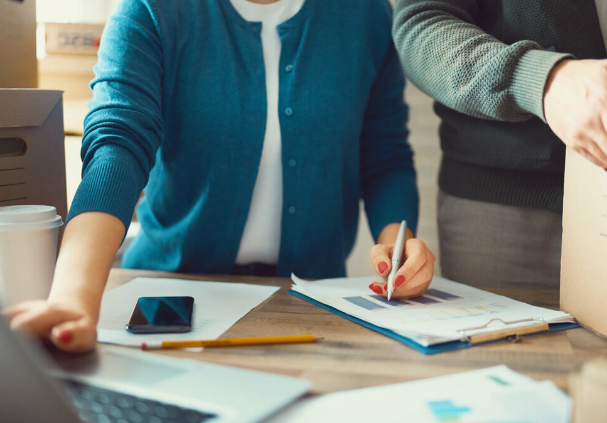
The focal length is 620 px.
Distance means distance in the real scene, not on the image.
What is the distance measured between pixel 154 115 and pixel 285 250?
0.37 metres

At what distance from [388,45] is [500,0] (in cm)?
27

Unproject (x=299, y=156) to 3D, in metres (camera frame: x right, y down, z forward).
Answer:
(-0.01, -0.11, 1.19)

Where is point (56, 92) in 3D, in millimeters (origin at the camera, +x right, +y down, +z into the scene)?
(-438, -211, 1122)

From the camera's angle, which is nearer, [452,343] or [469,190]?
[452,343]

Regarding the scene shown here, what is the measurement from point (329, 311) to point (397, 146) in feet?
1.81

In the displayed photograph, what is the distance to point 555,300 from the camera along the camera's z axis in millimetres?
938

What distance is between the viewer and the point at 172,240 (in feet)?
3.99

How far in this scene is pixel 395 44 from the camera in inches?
45.2

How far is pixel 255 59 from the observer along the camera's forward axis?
1177 millimetres

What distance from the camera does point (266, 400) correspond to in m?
0.54

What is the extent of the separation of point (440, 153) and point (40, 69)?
129cm

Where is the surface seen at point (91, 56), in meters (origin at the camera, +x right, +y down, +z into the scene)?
(-0.60, -0.44, 1.78)

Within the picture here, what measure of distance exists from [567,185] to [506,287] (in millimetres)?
461

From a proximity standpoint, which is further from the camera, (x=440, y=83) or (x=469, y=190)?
(x=469, y=190)

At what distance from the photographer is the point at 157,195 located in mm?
1234

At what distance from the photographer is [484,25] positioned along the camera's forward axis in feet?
3.74

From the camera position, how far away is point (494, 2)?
43.5 inches

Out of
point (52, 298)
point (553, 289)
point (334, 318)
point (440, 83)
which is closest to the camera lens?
point (52, 298)

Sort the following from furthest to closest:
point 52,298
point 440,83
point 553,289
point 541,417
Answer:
point 553,289, point 440,83, point 52,298, point 541,417

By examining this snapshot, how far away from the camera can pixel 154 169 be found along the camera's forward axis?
1.24m

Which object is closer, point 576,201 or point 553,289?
point 576,201

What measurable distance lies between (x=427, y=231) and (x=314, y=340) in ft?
5.10
